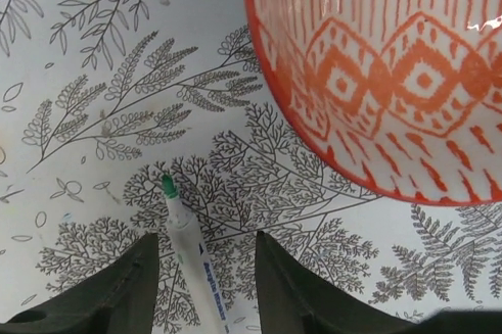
Question: To move the green cap near x=171, y=191 to the centre of the picture, should it be slid left or right?
Answer: Right.

Question: If an object sitting exactly at the photo's centre swapped places with the red-patterned bowl near x=396, y=45, which way would the red-patterned bowl near x=396, y=45 move, right or left?
Answer: Left.

Question: The green cap near x=171, y=191 would end up on which side, right or left, if the picture were turned through 180°?
Answer: Right.

